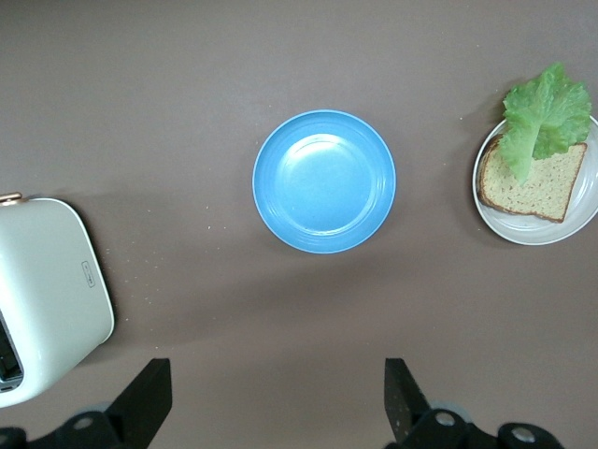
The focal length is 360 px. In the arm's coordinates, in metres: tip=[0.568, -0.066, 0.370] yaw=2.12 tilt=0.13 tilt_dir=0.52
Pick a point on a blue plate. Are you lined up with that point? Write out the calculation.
Blue plate: at (324, 178)
Where the gripper would land: (295, 216)
Gap right in the image ≈ 0.041 m
Gap up in the image ≈ 0.053 m
Image right, in the arm's axes = (cos(yaw), sin(yaw)) = (cos(2.12), sin(2.12)) = (-0.522, 0.853)
Image up, in the arm's axes = (-sin(yaw), cos(yaw)) = (-0.853, -0.522)
Move = gap right · image right + gap up · image up = 0.041 · (-0.522, 0.853) + 0.053 · (-0.853, -0.522) = (-0.067, 0.007) m
Target = tip + move = (0.568, -0.066) + (-0.067, 0.007) = (0.501, -0.059) m
Distance to move = √((-0.067)² + 0.007²) = 0.067 m
Lined up (within 0.02 m)? 0.067 ≥ 0.02, so no
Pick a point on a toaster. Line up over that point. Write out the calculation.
Toaster: at (57, 315)
Where the gripper would land: (295, 216)
Gap right in the image ≈ -0.284 m
Gap up in the image ≈ -0.093 m
Image right, in the arm's axes = (cos(yaw), sin(yaw)) = (cos(2.12), sin(2.12)) = (-0.522, 0.853)
Image up, in the arm's axes = (-sin(yaw), cos(yaw)) = (-0.853, -0.522)
Move = gap right · image right + gap up · image up = -0.284 · (-0.522, 0.853) + (-0.093) · (-0.853, -0.522) = (0.228, -0.194) m
Target = tip + move = (0.568, -0.066) + (0.228, -0.194) = (0.796, -0.260) m
Distance to move = √(0.228² + (-0.194)²) = 0.299 m
Lined up already (within 0.02 m)? 0.299 ≥ 0.02, so no
